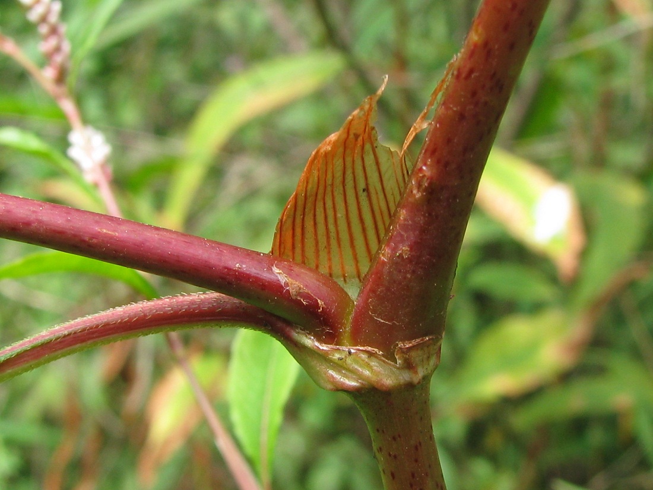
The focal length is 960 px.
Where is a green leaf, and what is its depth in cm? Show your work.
Position in the image: (240, 111)
Edge pixels: (164, 212), (325, 51)
Apparent span = sqrt((325 - 164)^2 + (212 - 51)^2) = 228 px
Physical span ≈ 7.0 cm
Depth = focal length * physical span / apparent span = 960 * 7.0 / 228 = 29.5 cm
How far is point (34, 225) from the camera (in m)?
0.11
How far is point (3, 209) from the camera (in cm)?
10.9
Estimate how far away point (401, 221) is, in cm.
11.4
